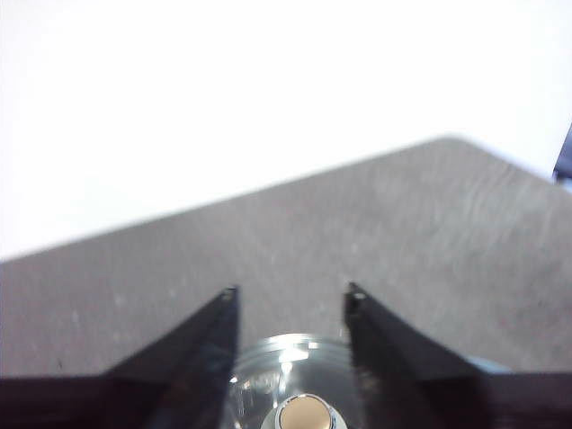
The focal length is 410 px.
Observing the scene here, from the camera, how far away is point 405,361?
8.2 centimetres

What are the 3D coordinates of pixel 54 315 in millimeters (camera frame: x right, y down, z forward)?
(-353, 154, 632)

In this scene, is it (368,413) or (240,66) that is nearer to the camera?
(368,413)

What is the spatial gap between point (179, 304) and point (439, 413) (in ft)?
2.056

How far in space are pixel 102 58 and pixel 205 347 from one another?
67.8 centimetres

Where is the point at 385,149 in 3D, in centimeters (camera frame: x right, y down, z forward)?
(26.3, -17.2, 107.8)

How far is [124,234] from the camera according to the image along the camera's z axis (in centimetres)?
79.6

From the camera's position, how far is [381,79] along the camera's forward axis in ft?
3.117

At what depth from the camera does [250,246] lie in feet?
2.524

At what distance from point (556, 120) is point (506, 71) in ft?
1.431

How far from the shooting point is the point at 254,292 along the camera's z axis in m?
0.675

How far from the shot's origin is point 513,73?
117.8cm

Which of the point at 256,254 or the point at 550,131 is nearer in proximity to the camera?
the point at 256,254

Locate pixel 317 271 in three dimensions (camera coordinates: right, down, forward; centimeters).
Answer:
(5.5, 10.0, 71.7)

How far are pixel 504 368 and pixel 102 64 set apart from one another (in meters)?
0.750

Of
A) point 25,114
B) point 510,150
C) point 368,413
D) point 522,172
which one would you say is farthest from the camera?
point 510,150

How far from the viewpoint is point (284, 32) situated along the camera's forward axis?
77.5cm

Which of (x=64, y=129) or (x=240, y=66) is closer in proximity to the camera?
(x=64, y=129)

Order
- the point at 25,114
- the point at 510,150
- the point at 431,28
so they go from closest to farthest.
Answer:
the point at 25,114 → the point at 431,28 → the point at 510,150

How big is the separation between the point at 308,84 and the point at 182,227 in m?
0.393

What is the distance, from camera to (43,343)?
0.589m

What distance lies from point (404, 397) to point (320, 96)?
2.831ft

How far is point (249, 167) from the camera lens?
89.5cm
